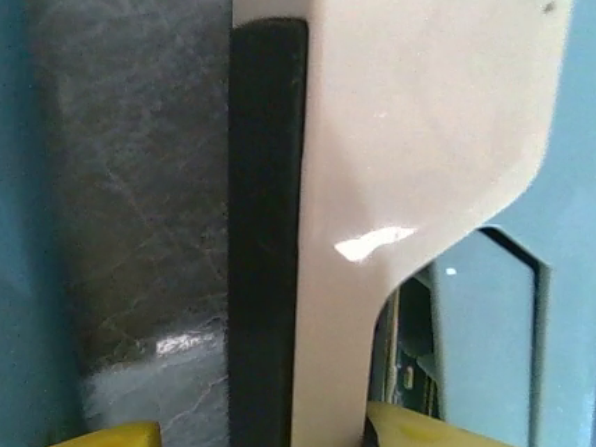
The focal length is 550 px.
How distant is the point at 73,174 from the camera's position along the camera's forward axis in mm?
96

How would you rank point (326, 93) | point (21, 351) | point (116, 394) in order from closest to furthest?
point (326, 93), point (21, 351), point (116, 394)

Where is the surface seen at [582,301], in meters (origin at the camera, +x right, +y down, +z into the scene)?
(0.044, 0.012, 0.089)

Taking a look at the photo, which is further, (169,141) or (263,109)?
(169,141)

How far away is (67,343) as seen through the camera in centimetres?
9.5

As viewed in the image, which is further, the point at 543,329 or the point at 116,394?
the point at 116,394

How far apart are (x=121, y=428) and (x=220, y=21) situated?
70 millimetres

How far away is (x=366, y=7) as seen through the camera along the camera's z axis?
0.06 m

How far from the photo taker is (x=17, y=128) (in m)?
0.08

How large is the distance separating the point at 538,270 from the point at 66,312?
0.08 metres

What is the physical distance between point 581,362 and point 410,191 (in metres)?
0.05

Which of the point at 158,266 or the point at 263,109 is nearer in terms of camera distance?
the point at 263,109

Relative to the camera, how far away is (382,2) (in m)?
0.06

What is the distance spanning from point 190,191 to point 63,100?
0.090 feet

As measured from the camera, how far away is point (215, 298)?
110 millimetres

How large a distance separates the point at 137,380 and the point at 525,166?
0.08 metres

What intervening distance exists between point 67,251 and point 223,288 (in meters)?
0.03

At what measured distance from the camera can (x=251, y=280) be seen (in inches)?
3.00

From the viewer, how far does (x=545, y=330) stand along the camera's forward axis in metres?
0.09

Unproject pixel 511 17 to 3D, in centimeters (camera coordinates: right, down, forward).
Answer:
(2.5, -2.4, 6.6)

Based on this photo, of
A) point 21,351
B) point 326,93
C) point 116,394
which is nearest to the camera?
point 326,93

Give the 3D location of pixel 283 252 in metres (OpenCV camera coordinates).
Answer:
(-0.002, 0.004, 0.069)

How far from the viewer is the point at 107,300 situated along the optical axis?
10.5 centimetres
